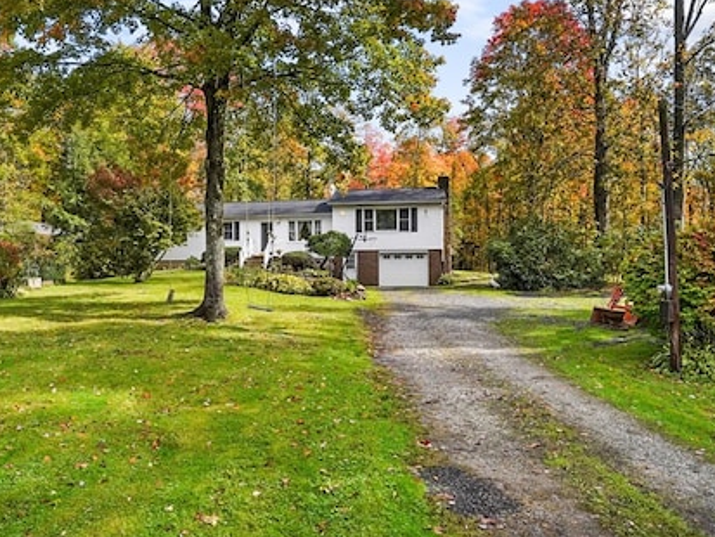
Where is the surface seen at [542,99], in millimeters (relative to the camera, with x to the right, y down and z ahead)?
(8359, -7771, 26177)

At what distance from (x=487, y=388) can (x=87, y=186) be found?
63.4ft

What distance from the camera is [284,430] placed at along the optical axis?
6212 mm

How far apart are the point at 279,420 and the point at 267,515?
2.32m

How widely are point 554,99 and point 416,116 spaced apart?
46.6 feet

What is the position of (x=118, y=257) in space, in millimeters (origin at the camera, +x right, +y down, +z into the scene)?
(-10286, -489, 22616)

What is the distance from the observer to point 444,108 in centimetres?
1413

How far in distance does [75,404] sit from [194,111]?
11.0 meters

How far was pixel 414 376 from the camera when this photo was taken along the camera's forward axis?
9.06m

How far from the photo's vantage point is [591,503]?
190 inches

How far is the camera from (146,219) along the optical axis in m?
21.3

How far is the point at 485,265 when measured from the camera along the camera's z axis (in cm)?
4269

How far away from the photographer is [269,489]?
470 centimetres

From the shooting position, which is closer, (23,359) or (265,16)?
(23,359)

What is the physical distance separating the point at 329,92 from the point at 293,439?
10254 millimetres

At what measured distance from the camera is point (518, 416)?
23.3 ft

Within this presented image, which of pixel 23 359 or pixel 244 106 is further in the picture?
pixel 244 106

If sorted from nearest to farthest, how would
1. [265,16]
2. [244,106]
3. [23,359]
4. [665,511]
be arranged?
[665,511] → [23,359] → [265,16] → [244,106]

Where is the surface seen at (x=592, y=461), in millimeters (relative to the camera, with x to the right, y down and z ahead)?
(2271, 1883, 5755)

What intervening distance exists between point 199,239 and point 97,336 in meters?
24.9

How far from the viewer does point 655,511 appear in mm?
4745

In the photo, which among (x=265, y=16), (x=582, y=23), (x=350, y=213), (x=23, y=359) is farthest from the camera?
(x=350, y=213)
